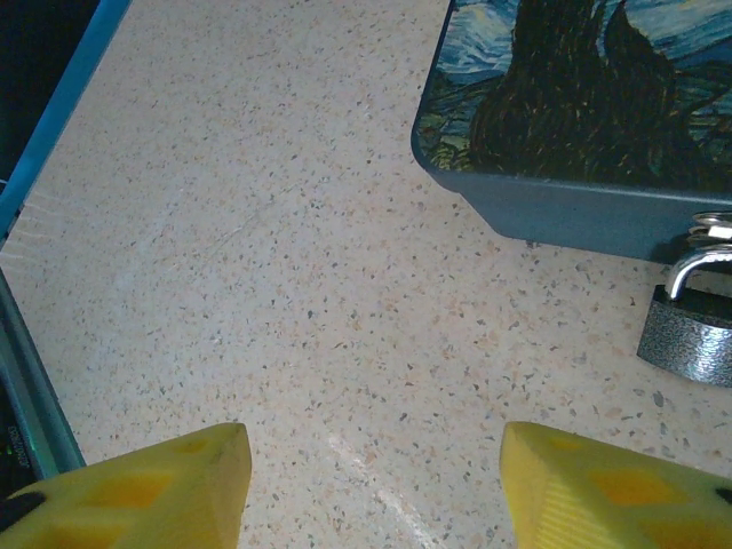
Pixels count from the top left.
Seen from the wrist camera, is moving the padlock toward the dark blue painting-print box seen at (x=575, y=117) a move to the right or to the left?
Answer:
left
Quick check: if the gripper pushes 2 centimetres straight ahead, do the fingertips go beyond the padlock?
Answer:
Nope.
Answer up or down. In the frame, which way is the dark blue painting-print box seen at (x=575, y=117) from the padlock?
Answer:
up
